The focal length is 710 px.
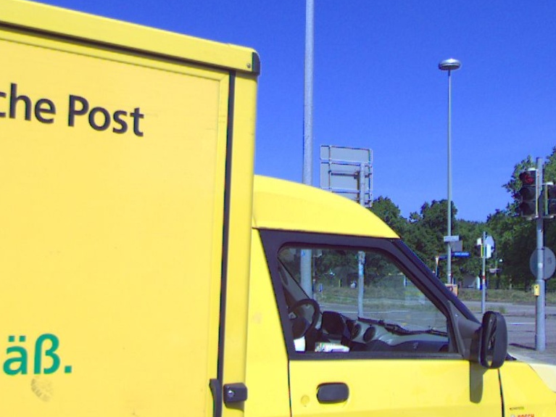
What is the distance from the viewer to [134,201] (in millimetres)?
2294

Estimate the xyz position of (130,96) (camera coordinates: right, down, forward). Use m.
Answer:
(-0.47, -0.34, 2.27)

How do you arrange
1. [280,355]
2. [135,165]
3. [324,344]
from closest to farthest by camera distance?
[135,165] → [324,344] → [280,355]

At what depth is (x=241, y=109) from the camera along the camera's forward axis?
8.13 feet

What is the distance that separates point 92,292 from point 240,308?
0.61 metres

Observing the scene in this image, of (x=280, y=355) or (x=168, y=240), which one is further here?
(x=280, y=355)

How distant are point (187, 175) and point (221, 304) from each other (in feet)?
1.43

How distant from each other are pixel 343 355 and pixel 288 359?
0.51 metres

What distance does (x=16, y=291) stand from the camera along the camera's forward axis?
6.79 feet

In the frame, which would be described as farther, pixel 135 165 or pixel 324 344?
pixel 324 344

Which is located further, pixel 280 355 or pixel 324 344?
pixel 280 355

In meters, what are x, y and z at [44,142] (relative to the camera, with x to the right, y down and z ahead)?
(-0.71, -0.19, 2.14)

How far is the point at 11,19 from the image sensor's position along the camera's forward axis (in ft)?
6.77

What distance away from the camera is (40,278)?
2108 millimetres

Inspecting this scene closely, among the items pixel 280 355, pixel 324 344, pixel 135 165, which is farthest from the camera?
pixel 280 355

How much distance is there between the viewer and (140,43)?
227cm

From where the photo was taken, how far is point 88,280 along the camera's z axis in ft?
7.15

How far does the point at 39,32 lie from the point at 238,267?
1.02m

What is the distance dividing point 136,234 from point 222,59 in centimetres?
63

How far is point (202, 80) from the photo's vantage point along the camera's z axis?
2.41 metres

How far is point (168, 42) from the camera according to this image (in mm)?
2311

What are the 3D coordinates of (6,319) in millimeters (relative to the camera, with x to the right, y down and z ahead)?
(-797, 311, 2029)

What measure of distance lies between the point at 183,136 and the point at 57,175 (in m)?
0.44
